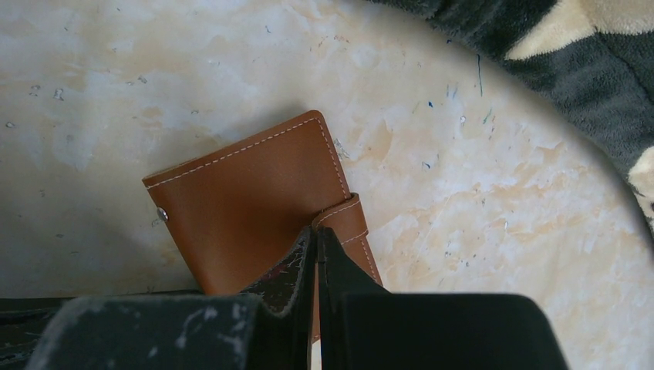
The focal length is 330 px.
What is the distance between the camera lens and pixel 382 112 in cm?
17.4

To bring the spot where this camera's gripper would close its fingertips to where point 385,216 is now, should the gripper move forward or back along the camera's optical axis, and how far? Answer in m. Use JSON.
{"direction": "forward", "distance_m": 0.039}

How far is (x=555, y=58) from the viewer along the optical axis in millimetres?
148

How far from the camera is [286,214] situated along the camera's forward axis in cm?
15.2

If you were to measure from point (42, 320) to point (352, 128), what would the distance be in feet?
0.464

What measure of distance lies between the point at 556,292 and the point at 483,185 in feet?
0.441

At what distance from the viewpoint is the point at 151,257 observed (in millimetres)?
144

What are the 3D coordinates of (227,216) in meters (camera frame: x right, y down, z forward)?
(-0.043, 0.012, 0.143)

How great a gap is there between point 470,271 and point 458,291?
16mm

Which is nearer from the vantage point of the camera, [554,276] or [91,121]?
[91,121]

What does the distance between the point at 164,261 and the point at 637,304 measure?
42.5 centimetres

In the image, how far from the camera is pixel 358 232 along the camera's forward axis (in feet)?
0.543

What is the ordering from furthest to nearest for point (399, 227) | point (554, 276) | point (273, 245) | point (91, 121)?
1. point (554, 276)
2. point (399, 227)
3. point (273, 245)
4. point (91, 121)

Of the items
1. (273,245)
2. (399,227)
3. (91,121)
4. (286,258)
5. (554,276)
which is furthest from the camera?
(554,276)

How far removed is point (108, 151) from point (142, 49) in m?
0.042

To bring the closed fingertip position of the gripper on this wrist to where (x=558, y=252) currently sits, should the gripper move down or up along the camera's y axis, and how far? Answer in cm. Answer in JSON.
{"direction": "down", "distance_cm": 3.1}

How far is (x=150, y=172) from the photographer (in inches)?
5.43

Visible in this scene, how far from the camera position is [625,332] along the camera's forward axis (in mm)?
326

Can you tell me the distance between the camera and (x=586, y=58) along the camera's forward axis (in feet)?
0.484

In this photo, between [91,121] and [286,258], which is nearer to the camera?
[286,258]

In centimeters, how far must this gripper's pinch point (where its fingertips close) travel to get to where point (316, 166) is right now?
3.0

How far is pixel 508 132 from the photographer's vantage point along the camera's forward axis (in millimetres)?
212

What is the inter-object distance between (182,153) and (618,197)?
0.334 meters

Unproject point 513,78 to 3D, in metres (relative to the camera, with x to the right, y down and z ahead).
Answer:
(0.115, -0.068, 0.205)

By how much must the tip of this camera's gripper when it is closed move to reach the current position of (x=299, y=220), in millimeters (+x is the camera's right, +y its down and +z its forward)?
(-9, -5, 6)

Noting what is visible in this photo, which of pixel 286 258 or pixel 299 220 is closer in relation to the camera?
pixel 286 258

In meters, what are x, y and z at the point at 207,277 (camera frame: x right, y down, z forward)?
(-0.053, 0.040, 0.146)
